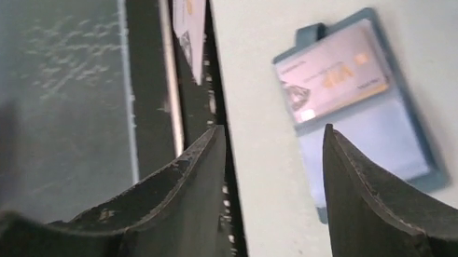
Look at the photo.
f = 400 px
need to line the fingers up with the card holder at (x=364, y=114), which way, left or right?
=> It's right for the card holder at (x=364, y=114).
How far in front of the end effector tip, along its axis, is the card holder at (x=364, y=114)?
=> 10.8 cm ahead.
